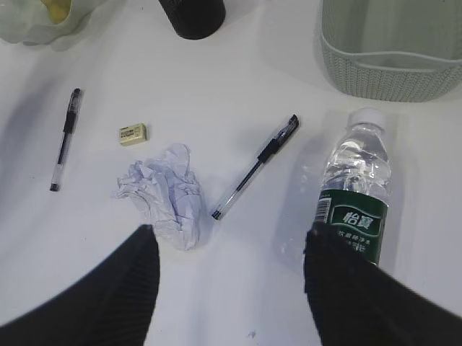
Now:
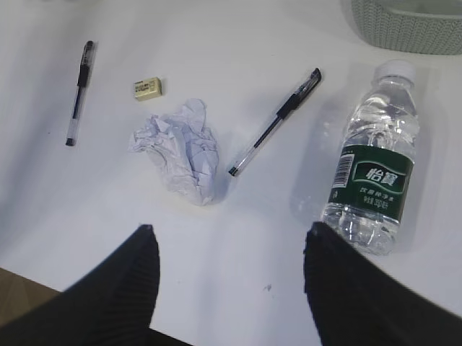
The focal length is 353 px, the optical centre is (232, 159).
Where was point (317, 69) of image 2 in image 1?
[294, 115]
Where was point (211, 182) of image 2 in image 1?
[194, 226]
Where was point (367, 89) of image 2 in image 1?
[342, 134]
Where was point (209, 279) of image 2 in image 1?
[193, 327]
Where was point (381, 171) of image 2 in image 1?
[357, 215]
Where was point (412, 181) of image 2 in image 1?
[387, 224]
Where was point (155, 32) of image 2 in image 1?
[141, 80]
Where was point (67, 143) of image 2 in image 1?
[51, 189]
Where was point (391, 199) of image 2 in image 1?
[368, 242]
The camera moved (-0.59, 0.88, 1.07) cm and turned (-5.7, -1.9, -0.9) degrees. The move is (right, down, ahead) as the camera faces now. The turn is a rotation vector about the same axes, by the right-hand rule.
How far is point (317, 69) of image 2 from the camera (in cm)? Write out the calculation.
Match in image 1: (294, 115)
Lens distortion: small
With the camera's turn undone = (294, 115) rotated by (5.7, 1.9, 0.9) degrees = (308, 79)
Parallax in y = 79 − 69 = 10 px
Pixels from centre = 79 − 159 = -80 px
Depth = (focal length × move down − pixels from centre × move ahead) / parallax = (353 × 0.88 − (-80) × 1.07) / 10 = (310.64 − (-85.6)) / 10 = 396.24 / 10 = 39.6 cm
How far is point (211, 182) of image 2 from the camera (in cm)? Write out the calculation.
Match in image 1: (194, 226)
Lens distortion: small
With the camera's turn undone = (194, 226) rotated by (5.7, 1.9, 0.9) degrees = (205, 190)
Parallax in y = 190 − 182 = 8 px, too small to triangulate
Depth ≈ 36.7 cm
